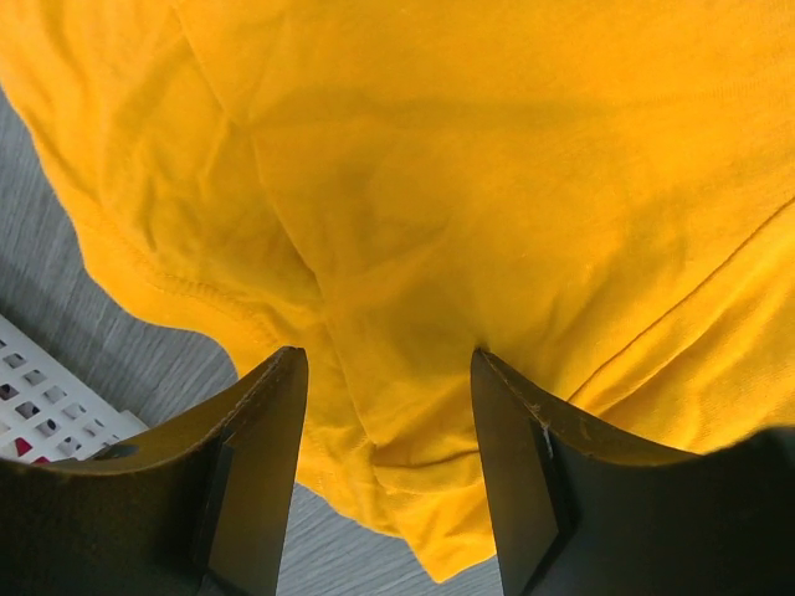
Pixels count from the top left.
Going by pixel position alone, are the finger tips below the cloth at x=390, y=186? yes
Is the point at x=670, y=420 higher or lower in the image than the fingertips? lower
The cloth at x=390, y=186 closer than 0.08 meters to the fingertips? yes
